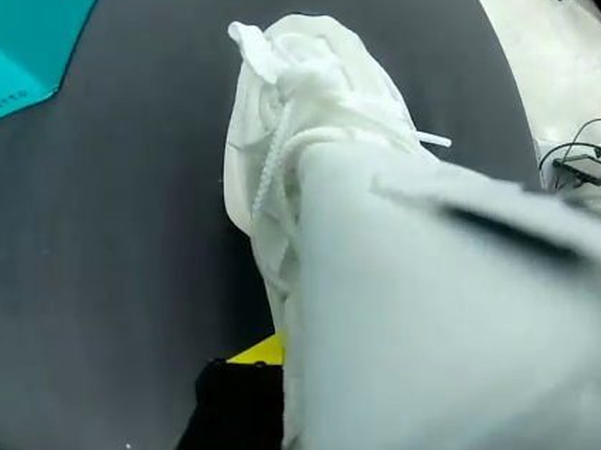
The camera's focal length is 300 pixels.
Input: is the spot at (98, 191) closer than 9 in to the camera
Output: Yes
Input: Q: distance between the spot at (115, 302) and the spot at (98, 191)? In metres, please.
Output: 0.076 m
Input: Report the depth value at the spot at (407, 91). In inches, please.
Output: 7.5 in
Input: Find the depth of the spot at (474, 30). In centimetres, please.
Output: 20.5 cm
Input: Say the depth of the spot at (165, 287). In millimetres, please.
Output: 168 mm
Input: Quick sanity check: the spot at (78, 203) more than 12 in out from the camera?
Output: No
